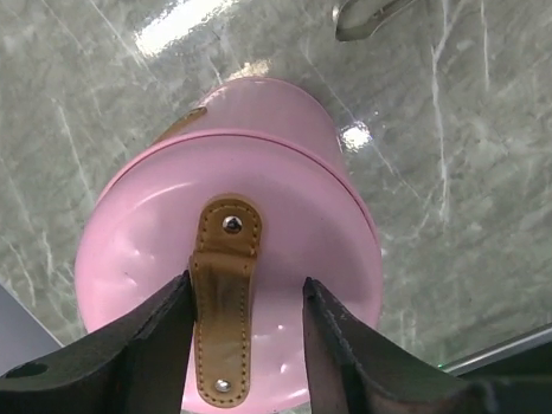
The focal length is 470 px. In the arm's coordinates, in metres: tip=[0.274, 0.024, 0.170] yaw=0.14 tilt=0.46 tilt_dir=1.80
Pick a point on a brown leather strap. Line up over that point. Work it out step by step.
Brown leather strap: at (225, 256)
Where the gripper would land: (248, 287)
Offset right in the picture ≈ -0.006 m
Offset up in the picture ≈ 0.014 m
Picture right, in the arm's axes = (cos(yaw), sin(yaw)) = (cos(0.14), sin(0.14)) = (0.990, 0.140)
Picture up, in the arm's axes = (-sin(yaw), cos(yaw)) = (-0.140, 0.990)
Move = offset right * picture right + offset up * picture up = -0.006 * (0.990, 0.140) + 0.014 * (-0.140, 0.990) = (-0.008, 0.013) m
Target = tip + move = (0.274, 0.024) + (-0.008, 0.013) = (0.266, 0.037) m
Distance to move = sqrt((-0.008)^2 + 0.013^2) = 0.015 m
Lined up before the move (within 0.02 m)? 0.015 < 0.02, so yes
